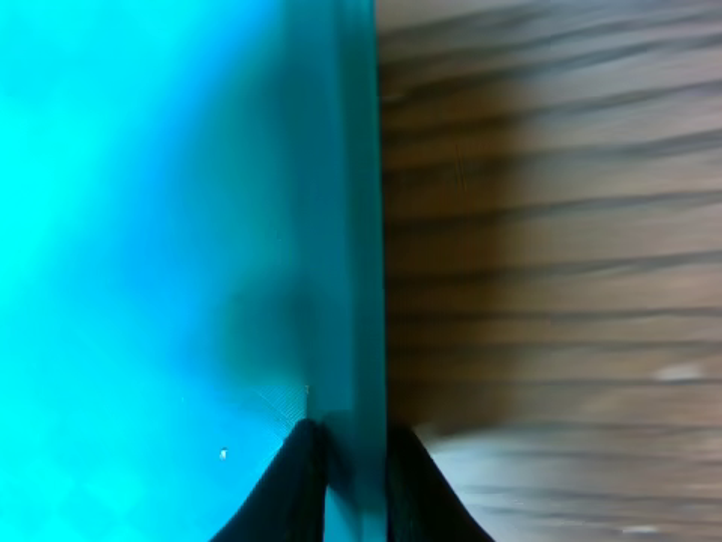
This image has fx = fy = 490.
Kindly provide the distance between the spot at (486, 243) and the spot at (244, 345). Measure in meters. Digits only. 0.049
Is the spot at (539, 53) more distant from the camera than 0.03 meters? yes
Let me know the depth of the spot at (115, 140). Measure in meters. Digits only. 0.087
Range to the spot at (486, 243)? Measure in meters. Digits only. 0.084
What's the camera's distance to the spot at (488, 267)? Measure in meters. Digits only. 0.085
